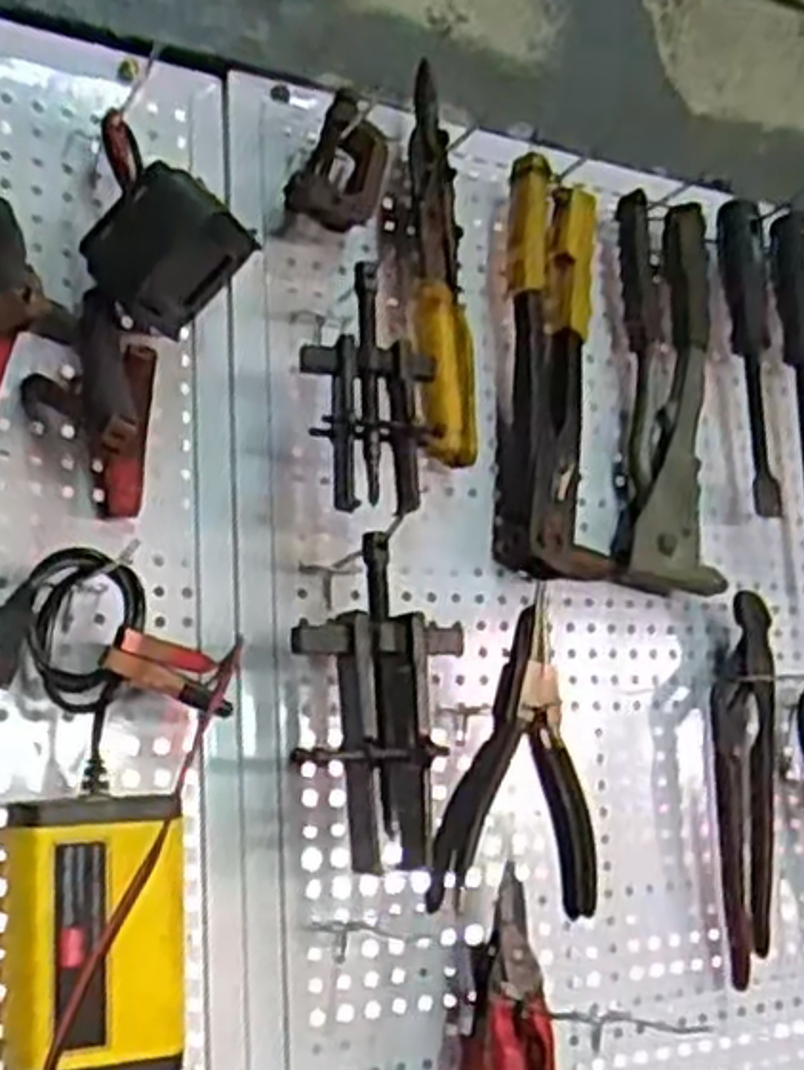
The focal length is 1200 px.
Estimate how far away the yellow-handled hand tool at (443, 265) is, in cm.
70.6
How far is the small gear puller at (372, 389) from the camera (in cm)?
62.1
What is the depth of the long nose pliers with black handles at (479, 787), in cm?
63.1
